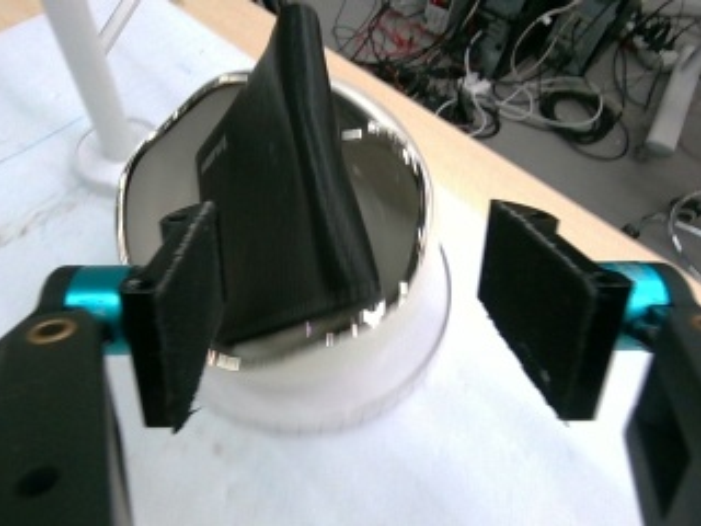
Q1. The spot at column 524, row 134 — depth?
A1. 132.5 centimeters

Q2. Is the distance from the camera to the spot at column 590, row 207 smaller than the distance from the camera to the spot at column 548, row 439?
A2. no

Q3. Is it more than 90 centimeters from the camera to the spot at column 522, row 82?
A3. yes

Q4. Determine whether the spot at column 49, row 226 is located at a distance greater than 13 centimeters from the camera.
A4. yes

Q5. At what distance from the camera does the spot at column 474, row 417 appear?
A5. 24.2 centimeters

